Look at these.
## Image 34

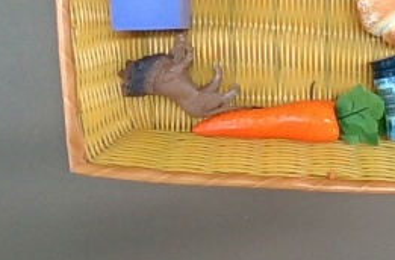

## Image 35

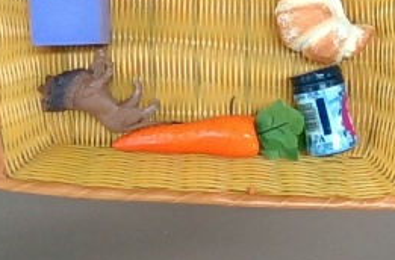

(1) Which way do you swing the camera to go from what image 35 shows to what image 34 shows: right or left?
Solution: left
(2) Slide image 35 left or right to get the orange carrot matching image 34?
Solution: right
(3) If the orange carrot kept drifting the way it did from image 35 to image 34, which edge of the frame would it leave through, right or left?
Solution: right
